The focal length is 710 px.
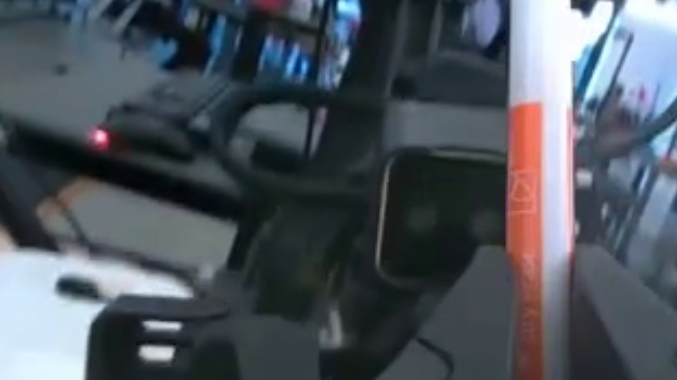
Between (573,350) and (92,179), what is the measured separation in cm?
91.8

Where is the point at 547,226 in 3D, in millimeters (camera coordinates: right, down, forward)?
(29, 5, 94)

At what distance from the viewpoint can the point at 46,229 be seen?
0.607 meters

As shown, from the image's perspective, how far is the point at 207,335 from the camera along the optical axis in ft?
0.586

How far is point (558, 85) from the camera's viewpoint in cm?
9.6

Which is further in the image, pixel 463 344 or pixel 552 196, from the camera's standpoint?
pixel 552 196

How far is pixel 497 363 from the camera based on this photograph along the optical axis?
0.068 meters

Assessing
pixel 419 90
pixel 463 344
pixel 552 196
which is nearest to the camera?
pixel 463 344

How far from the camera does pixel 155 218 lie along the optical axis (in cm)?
92.4

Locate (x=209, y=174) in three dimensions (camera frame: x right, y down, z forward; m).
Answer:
(-0.161, -0.020, 0.957)

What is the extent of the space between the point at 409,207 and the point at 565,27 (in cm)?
11.0

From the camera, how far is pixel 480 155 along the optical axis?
7.85 inches

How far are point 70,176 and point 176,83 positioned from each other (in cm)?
34.4

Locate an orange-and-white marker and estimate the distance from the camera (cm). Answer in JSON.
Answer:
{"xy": [534, 200], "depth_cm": 9.5}

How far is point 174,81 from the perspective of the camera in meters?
1.257

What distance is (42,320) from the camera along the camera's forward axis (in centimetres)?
59.4

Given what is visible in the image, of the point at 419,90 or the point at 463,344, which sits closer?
the point at 463,344

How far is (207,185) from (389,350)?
75.8cm
